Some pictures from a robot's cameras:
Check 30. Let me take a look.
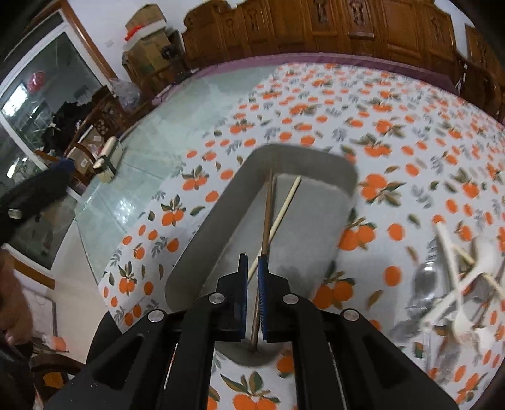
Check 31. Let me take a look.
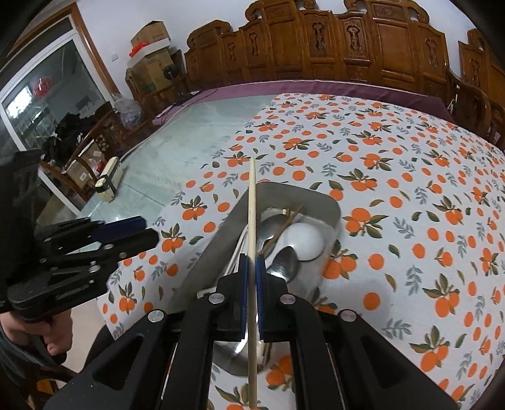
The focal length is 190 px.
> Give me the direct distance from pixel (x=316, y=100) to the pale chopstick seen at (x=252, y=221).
approximately 0.533 meters
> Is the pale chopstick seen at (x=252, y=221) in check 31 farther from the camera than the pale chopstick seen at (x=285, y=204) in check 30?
no
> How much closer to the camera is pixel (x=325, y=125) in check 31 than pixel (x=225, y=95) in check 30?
0.097 meters
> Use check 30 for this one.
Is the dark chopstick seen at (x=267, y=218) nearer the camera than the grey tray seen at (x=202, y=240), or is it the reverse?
the grey tray
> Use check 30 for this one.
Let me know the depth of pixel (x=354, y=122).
approximately 0.267 meters
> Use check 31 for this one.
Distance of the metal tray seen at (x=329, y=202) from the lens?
approximately 0.210 meters
